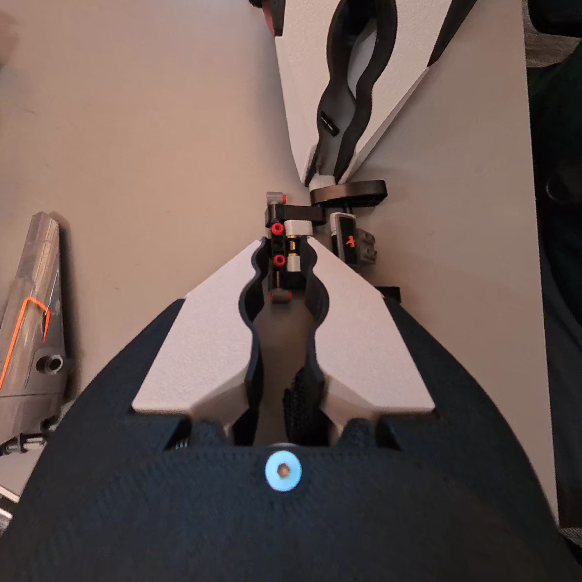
3D dist the table at x=150, y=105 to the black curved liftarm at x=349, y=191: 0.127 metres
the grey wing panels at x=25, y=328 camera distance: 0.126 metres
the table at x=150, y=105 depth value: 0.159 metres
depth at the small lego assembly at x=286, y=254: 0.144 metres
the spot at x=68, y=350 distance from viewpoint: 0.140 metres
